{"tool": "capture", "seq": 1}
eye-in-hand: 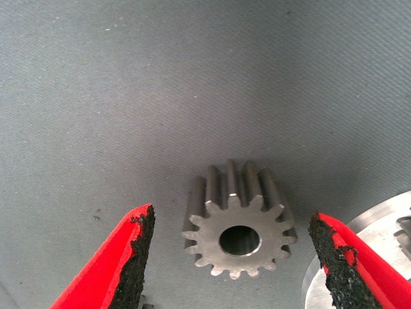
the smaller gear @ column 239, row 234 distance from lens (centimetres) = 10
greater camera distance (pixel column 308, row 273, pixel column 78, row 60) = pixel column 308, row 273
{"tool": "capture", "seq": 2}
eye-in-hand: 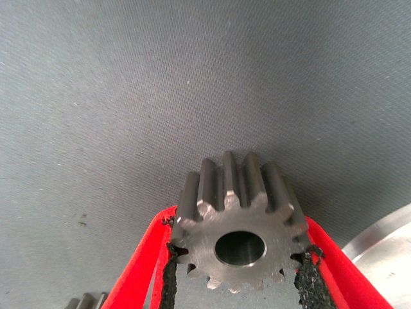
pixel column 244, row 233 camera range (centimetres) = 8
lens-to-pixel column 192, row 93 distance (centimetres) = 8
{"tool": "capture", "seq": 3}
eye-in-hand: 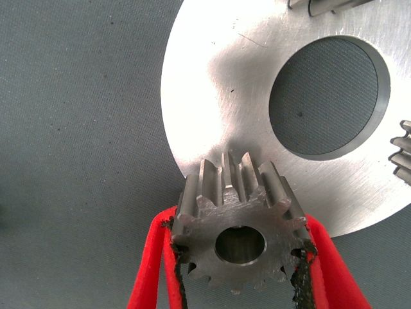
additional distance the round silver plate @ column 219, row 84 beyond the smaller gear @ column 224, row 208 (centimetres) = 3
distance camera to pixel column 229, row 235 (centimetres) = 8
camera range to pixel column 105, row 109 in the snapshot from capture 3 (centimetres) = 11
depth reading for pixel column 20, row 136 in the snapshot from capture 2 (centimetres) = 9
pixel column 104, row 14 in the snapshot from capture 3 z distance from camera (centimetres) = 9
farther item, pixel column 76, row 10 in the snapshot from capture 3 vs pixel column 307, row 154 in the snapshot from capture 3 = pixel column 307, row 154 in the snapshot from capture 3
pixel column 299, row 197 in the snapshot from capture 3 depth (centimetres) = 12
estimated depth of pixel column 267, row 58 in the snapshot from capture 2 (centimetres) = 7
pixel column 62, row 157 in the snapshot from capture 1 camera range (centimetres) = 11
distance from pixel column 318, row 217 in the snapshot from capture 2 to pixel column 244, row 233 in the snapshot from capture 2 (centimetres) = 4
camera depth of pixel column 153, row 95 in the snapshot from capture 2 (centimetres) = 8
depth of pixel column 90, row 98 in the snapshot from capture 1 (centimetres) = 9
